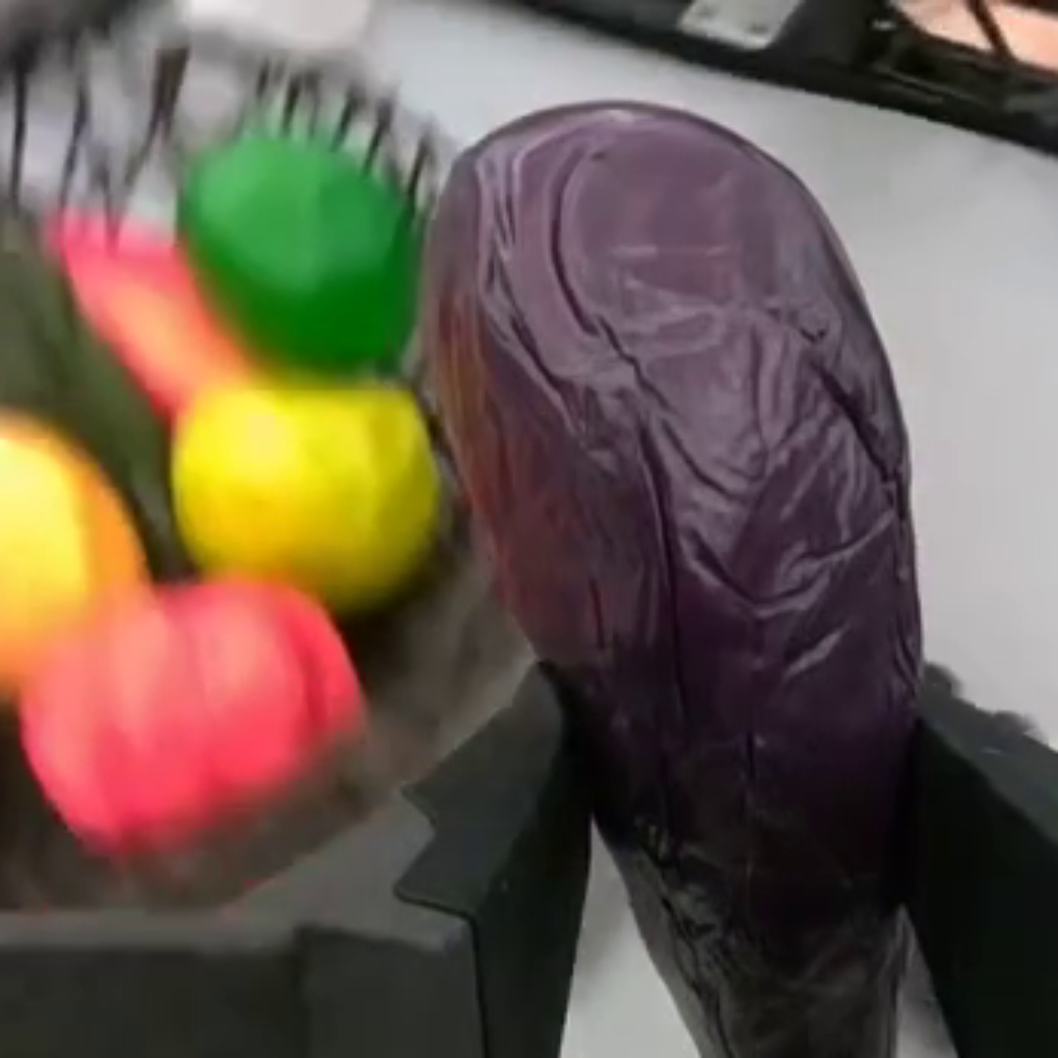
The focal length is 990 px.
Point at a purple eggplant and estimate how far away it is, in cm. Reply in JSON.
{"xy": [696, 519], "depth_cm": 7.9}
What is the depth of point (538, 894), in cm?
7.6
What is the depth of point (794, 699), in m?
0.084
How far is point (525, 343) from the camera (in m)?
0.080
